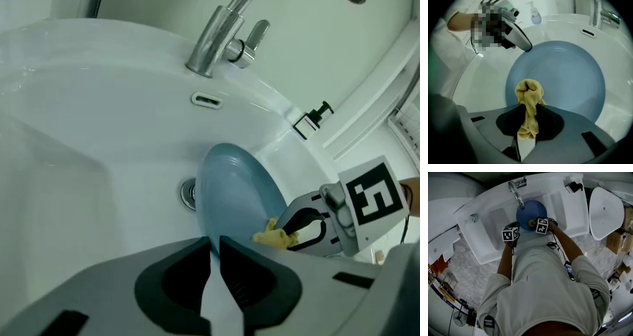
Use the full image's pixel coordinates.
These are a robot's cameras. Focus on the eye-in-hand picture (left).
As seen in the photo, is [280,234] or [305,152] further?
[305,152]

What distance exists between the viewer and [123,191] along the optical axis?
6.67 inches

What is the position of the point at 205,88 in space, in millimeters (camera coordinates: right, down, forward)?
(-6, -114, 170)

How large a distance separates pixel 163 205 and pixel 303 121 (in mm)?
475

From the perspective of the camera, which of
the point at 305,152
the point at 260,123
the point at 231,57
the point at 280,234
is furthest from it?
the point at 305,152

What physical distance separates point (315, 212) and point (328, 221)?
23mm

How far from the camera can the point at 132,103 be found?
5.48 inches

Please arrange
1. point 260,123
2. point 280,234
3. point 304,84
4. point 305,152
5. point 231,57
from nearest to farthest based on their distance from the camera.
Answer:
point 280,234
point 231,57
point 260,123
point 305,152
point 304,84

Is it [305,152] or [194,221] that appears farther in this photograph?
[305,152]

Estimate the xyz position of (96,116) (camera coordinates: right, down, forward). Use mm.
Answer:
(-139, -64, 126)

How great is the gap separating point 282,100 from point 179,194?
1.459 feet

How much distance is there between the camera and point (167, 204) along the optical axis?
0.647ft

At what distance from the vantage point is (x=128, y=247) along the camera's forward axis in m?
0.138

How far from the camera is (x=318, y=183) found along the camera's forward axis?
299 mm

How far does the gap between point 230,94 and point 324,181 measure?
337mm

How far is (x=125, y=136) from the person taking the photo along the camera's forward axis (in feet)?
0.538

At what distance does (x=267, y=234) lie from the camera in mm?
165

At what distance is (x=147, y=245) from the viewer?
152 mm

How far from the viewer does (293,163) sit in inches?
13.55

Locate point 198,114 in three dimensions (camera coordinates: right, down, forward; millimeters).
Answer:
(-18, -83, 197)

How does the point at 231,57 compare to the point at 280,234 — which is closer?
the point at 280,234

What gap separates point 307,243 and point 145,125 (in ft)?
0.933

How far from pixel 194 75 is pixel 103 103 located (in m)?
0.129
